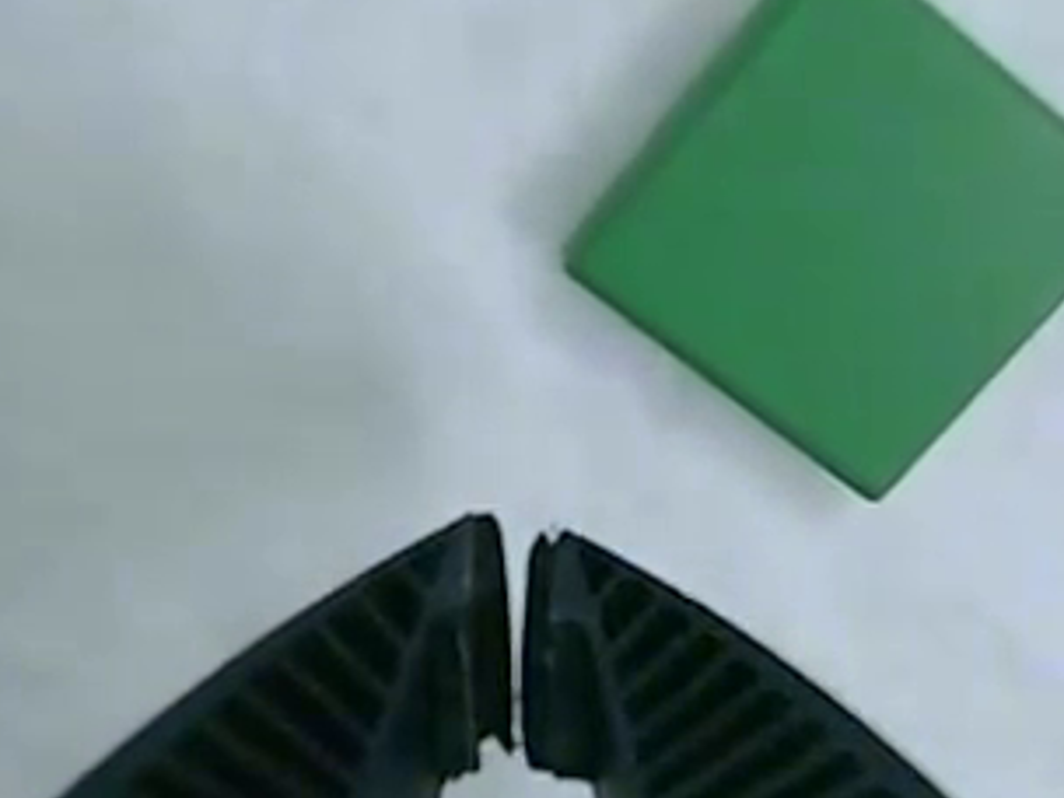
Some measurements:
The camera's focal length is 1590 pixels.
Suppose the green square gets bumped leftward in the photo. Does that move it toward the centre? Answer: yes
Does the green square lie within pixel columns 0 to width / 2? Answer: no
